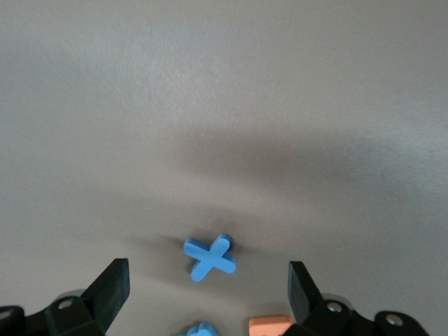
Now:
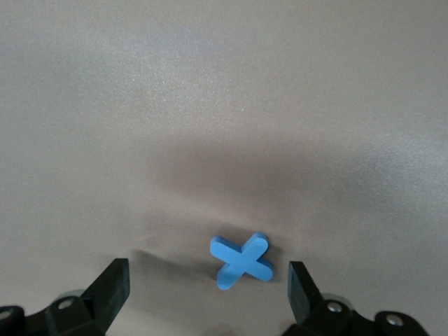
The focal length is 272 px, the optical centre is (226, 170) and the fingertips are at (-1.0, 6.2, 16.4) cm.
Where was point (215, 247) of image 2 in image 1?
[187, 247]
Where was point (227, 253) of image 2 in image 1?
[198, 251]
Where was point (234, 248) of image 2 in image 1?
[203, 247]
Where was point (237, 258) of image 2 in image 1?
[206, 256]
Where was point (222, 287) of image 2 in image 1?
[196, 279]
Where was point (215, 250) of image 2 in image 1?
[188, 250]
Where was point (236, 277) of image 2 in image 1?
[206, 271]
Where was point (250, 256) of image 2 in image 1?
[216, 253]
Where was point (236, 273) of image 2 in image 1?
[206, 268]
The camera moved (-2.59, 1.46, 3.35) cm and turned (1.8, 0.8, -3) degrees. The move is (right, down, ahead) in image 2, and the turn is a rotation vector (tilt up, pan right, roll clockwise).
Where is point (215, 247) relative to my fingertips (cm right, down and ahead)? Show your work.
In image 1: (187, 247)
Lens distortion: small
Without the rotation = (187, 247) rotated by (-1.8, -0.8, 3) degrees = (178, 254)
Disparity in x = 178 - 215 = -37 px
Pixels from centre = 178 - 226 = -48 px
Depth = (focal length * move right - pixels from centre * move ahead) / disparity = (272 * (-2.59) - (-48) * 3.35) / (-37) = (-704.48 - (-160.8)) / (-37) = -543.68 / (-37) = 14.7 cm
Right of the camera = (x - centre x) * depth / focal length = (215 - 226) * 14.7 / 272 = -0.6 cm
Down from the camera = (y - centre y) * depth / focal length = (247 - 170) * 14.7 / 272 = 4.2 cm
Offset = (right, down, depth) - fingertips = (-0.6, 4.2, 14.7) - (-1.0, 6.2, 16.4) = (0.4, -2.0, -1.7) cm
Between the fingers? no
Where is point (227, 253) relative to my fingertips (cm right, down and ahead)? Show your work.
In image 1: (198, 251)
Lens distortion: small
Without the rotation = (198, 251) rotated by (-1.8, -0.8, 3) degrees = (189, 259)
Disparity in x = 189 - 227 = -38 px
Pixels from centre = 189 - 226 = -37 px
Depth = (focal length * move right - pixels from centre * move ahead) / disparity = (272 * (-2.59) - (-37) * 3.35) / (-38) = (-704.48 - (-123.95)) / (-38) = -580.53 / (-38) = 15.3 cm
Right of the camera = (x - centre x) * depth / focal length = (227 - 226) * 15.3 / 272 = 0.1 cm
Down from the camera = (y - centre y) * depth / focal length = (253 - 170) * 15.3 / 272 = 4.7 cm
Offset = (right, down, depth) - fingertips = (0.1, 4.7, 15.3) - (-1.0, 6.2, 16.4) = (1.1, -1.5, -1.1) cm
Between the fingers? maybe
